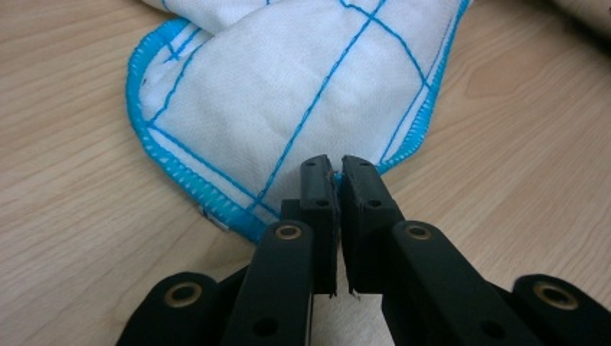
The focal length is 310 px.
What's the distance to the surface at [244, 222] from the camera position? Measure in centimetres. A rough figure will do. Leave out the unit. 9
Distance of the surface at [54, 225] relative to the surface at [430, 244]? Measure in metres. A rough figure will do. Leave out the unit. 0.11
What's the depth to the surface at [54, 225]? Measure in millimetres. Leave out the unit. 94
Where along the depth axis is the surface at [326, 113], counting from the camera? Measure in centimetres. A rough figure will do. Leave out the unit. 12
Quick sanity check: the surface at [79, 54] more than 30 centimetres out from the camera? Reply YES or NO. NO.
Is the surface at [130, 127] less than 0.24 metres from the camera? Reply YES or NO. YES.
